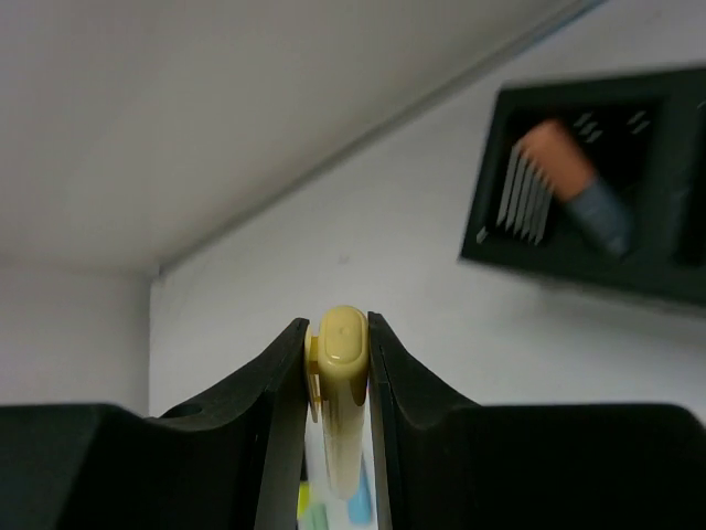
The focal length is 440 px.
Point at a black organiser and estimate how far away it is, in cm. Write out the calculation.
Pixel: (638, 126)
Endpoints: (583, 81), (583, 282)
Apparent span = 282 - 81 = 201 px
Actual span ~ 10.5 cm
Depth = focal length * actual span / apparent span = 440 * 10.5 / 201 = 23.0 cm
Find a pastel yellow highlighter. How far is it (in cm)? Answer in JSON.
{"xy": [337, 361], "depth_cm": 11.5}
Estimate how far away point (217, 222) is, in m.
0.666
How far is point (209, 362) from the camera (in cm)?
67.4
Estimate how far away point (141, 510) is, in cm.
4.1
